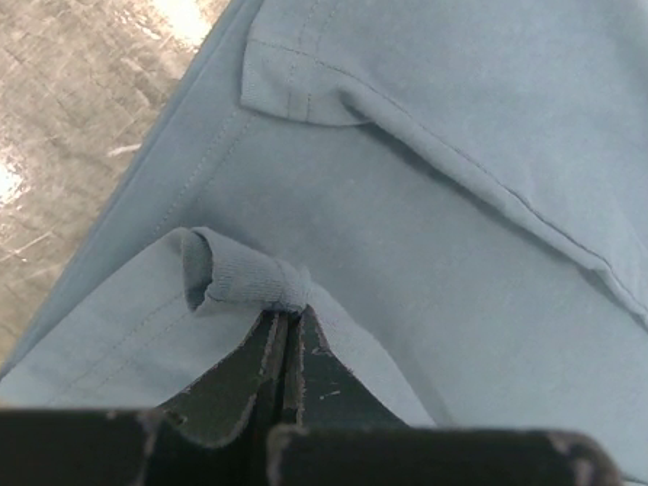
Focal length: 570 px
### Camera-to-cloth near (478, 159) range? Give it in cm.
Around 22.4 cm.

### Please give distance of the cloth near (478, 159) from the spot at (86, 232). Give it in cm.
About 14.9 cm apart.

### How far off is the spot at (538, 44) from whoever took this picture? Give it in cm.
Maybe 22.4 cm.

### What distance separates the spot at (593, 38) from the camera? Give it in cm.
I'd estimate 23.0 cm.

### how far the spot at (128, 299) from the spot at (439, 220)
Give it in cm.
Somewhere around 12.6 cm.

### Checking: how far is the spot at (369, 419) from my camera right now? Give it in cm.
7.7 cm or so.

